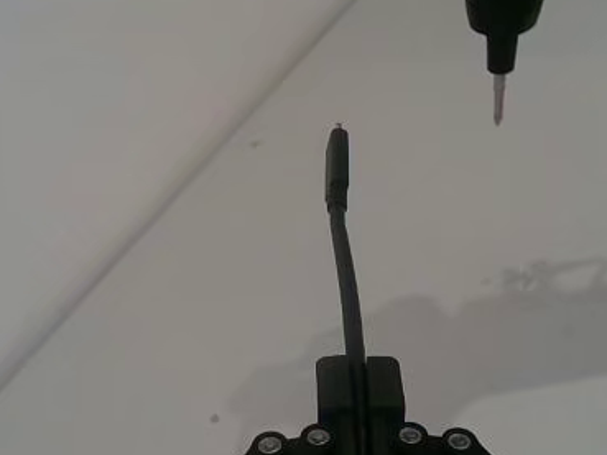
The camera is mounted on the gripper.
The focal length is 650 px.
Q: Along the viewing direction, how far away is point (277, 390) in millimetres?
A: roughly 338 millimeters
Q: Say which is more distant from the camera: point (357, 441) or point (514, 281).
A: point (514, 281)
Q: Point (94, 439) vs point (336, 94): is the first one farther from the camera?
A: no
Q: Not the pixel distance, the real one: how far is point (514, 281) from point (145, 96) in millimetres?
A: roughly 338 millimeters
